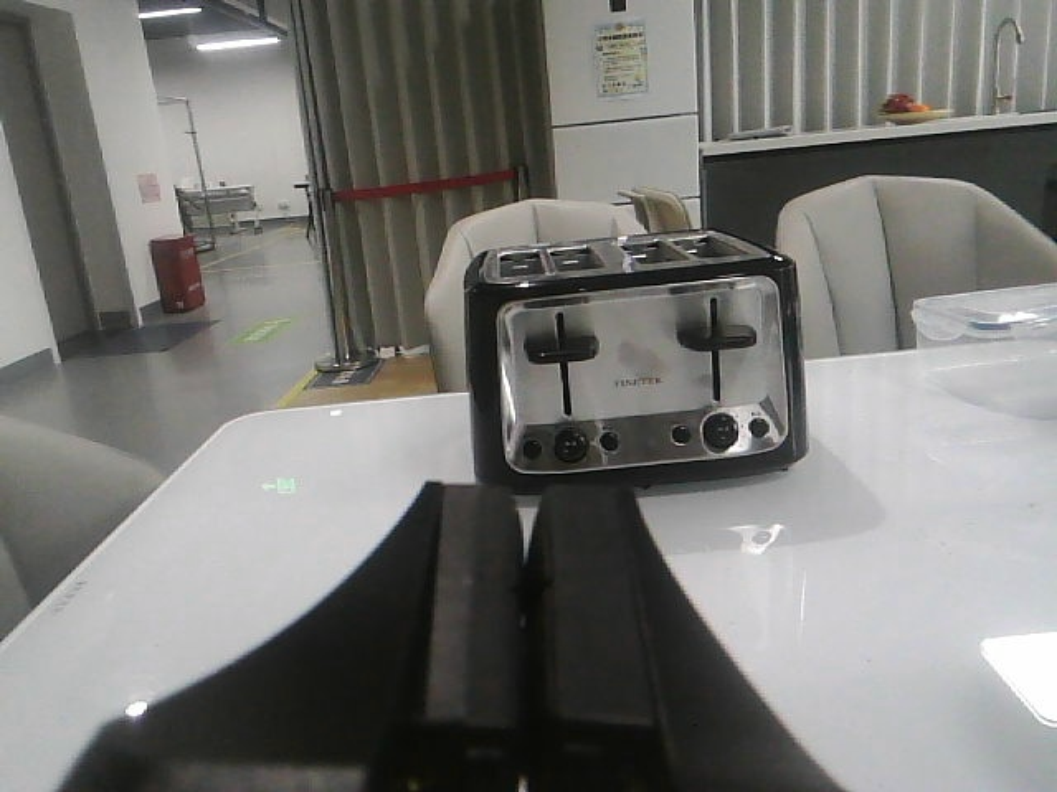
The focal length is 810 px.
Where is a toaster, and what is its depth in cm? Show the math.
Pixel: (636, 365)
Edge pixels: (465, 373), (799, 346)
Size in pixels = sqrt((799 - 465)^2 + (373 - 346)^2) = 335 px
Actual size ≈ 24.8 cm
Depth = focal length * actual size / size in pixels = 810 * 24.8 / 335 = 60.0 cm
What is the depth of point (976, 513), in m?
0.542
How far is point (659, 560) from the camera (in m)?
0.097
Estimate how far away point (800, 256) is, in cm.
130.1
